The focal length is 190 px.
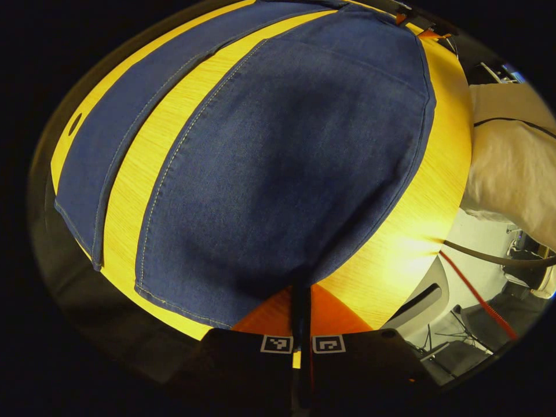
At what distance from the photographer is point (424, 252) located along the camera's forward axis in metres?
0.12

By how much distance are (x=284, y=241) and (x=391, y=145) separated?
0.352 ft

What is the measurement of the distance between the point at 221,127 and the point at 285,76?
0.06 m

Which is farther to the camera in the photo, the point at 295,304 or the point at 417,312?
the point at 417,312

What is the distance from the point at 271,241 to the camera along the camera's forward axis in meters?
0.12

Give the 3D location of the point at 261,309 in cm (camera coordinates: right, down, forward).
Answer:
(-1.2, 6.7, 9.3)

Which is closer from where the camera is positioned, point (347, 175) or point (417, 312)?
point (347, 175)

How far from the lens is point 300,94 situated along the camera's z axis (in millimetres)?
105

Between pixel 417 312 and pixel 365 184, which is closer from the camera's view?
pixel 365 184

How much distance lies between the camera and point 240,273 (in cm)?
11.9

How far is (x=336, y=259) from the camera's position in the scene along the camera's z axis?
0.376 feet

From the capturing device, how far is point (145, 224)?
120 millimetres

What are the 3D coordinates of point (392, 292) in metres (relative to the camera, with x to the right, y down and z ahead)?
(0.097, 0.084, 0.122)

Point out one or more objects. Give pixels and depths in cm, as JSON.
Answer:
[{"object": "yellow wood-grain bench", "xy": [418, 231], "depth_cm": 11.6}]

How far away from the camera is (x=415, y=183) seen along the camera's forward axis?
113 mm

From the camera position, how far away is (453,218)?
0.376 ft

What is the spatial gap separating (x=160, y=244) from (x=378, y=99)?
207 mm
